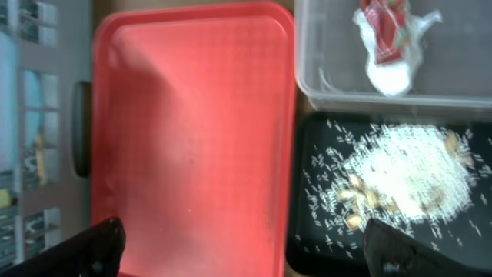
The arm's lateral step to align the jaws with the red serving tray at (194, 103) is 7.1 centimetres left.
The remaining forward travel before the fingers are even with the red serving tray is 26.3 centimetres.
